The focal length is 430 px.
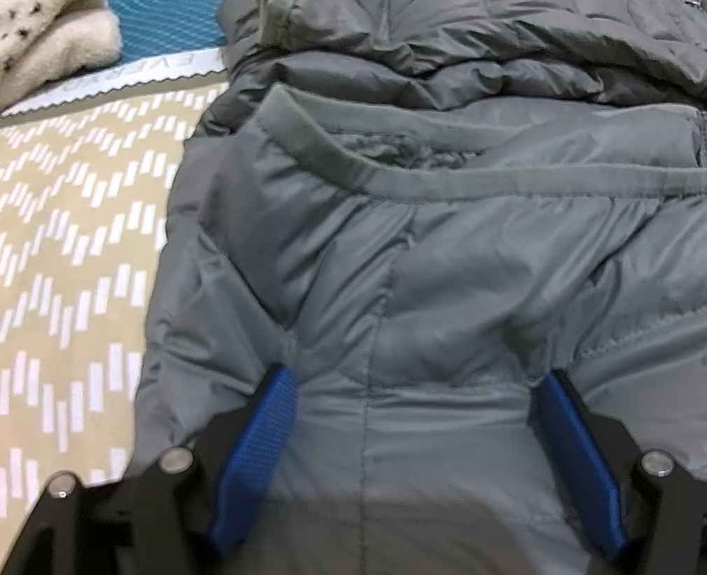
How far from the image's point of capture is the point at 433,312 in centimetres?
11.4

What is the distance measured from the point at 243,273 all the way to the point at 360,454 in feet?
0.191

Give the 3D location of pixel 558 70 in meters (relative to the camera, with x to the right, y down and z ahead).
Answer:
(0.092, -0.102, 0.167)

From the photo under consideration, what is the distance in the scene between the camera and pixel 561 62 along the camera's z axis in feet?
0.554

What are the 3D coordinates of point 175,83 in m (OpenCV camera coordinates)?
(-0.115, -0.124, 0.234)

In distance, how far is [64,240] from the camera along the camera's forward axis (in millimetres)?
151

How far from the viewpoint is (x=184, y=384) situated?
0.109 meters

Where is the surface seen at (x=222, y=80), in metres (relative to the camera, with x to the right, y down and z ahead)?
(-0.082, -0.123, 0.232)

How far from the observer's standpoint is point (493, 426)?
0.107 meters

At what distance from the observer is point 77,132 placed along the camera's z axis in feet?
0.658

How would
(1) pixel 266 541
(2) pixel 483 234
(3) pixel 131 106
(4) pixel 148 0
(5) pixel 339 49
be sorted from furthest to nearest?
(4) pixel 148 0 > (3) pixel 131 106 > (5) pixel 339 49 > (2) pixel 483 234 > (1) pixel 266 541

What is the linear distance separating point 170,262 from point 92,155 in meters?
0.113

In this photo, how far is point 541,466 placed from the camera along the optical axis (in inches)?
3.66

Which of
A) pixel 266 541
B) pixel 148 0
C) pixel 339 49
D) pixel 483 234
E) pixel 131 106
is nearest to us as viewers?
pixel 266 541

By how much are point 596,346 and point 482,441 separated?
43 millimetres

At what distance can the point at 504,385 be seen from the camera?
112mm

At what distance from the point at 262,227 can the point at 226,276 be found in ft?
0.054

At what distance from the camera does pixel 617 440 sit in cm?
7.5

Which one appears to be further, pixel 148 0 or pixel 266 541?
pixel 148 0

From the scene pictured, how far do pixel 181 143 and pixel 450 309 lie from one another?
0.505ft

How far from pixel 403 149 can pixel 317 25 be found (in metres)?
0.075

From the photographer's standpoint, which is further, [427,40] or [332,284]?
[427,40]

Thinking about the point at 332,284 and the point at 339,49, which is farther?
the point at 339,49
